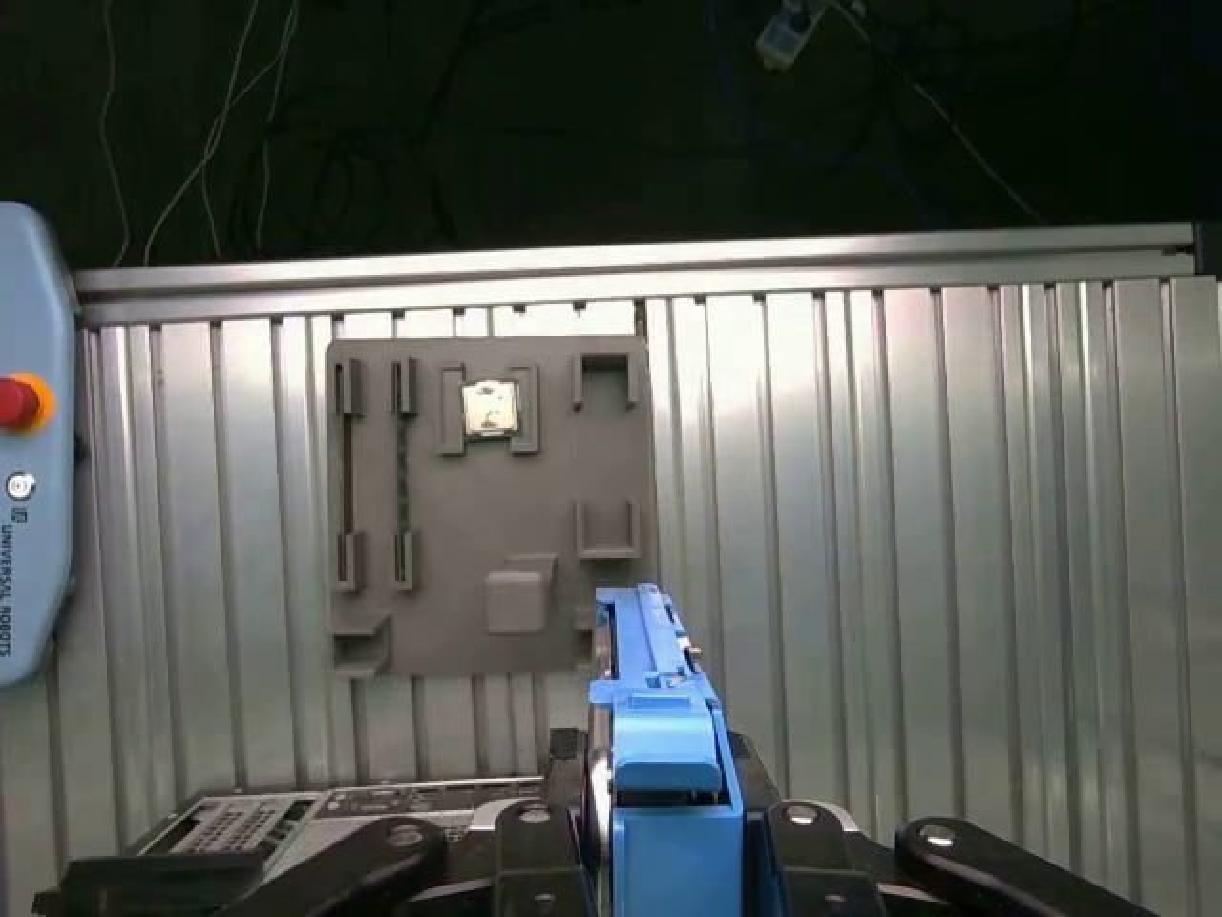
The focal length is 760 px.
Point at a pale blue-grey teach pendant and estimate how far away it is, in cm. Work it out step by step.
Position in the image: (29, 574)
Opposite edges: (39, 214), (39, 667)
Apparent size = 667 − 214 = 453 px
Actual size ≈ 27.8 cm
Distance = focal length × actual size ÷ apparent size = 760 × 27.8 ÷ 453 = 46.6 cm
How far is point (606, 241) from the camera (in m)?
1.311
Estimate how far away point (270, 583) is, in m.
0.494
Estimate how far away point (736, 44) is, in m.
1.305
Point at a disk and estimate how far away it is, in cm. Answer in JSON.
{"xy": [644, 640], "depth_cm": 19.3}
